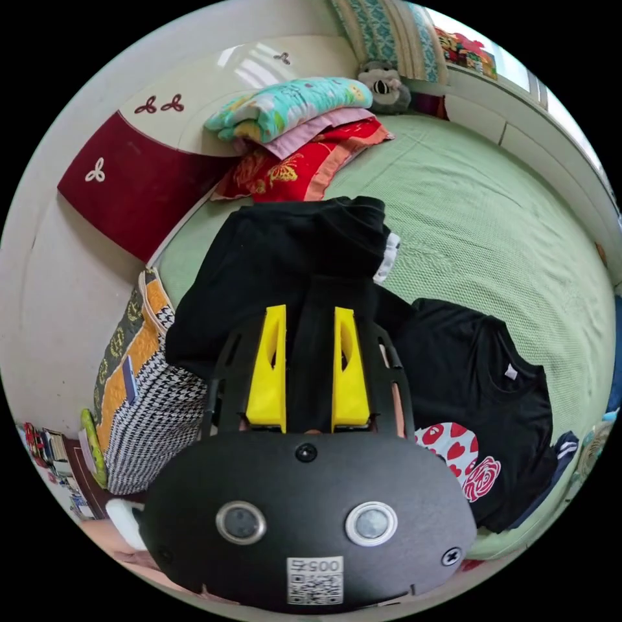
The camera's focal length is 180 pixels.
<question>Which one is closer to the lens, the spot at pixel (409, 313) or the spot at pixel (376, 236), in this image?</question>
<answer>The spot at pixel (376, 236).</answer>
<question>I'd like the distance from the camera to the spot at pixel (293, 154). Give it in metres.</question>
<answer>About 0.431 meters.</answer>
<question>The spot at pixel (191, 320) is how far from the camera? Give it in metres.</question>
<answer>About 0.246 meters.</answer>
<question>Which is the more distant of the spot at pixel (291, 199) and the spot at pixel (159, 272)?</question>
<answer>The spot at pixel (159, 272).</answer>
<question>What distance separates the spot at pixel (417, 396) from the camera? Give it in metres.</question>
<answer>About 0.274 meters.</answer>
